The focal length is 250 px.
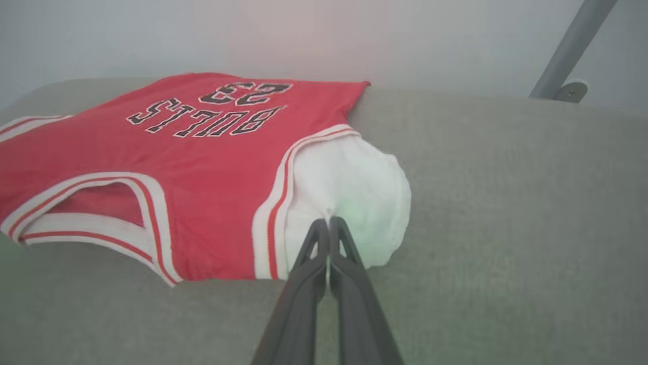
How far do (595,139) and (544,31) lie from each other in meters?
0.200

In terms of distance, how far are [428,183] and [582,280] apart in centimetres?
13.1

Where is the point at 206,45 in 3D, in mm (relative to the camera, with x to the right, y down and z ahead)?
(-229, -270, 492)

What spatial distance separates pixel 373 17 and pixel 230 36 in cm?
26.5

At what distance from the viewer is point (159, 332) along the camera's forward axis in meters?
0.185

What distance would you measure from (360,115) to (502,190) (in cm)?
16.7

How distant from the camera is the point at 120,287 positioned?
0.208 m

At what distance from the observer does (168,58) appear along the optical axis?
1.755ft

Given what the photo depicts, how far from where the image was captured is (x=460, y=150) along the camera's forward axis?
0.254 metres

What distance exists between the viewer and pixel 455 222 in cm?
20.8

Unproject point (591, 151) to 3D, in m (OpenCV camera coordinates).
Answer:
(0.272, -0.030, 0.239)

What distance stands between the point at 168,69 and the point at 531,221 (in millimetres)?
693

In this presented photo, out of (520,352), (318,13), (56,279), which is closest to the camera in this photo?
(520,352)

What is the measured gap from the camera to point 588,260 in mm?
182

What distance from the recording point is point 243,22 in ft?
1.436

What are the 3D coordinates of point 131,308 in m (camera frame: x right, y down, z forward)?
(-0.154, 0.103, 0.198)

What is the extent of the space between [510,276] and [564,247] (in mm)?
56

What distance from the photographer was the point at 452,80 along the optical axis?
43.7cm

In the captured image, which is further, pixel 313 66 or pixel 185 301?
pixel 313 66

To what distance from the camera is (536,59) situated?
0.378 metres

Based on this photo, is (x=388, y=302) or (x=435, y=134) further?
(x=435, y=134)

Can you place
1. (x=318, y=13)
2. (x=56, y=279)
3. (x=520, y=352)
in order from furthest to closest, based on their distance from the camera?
(x=318, y=13) > (x=56, y=279) > (x=520, y=352)

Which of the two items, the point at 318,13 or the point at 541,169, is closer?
the point at 541,169
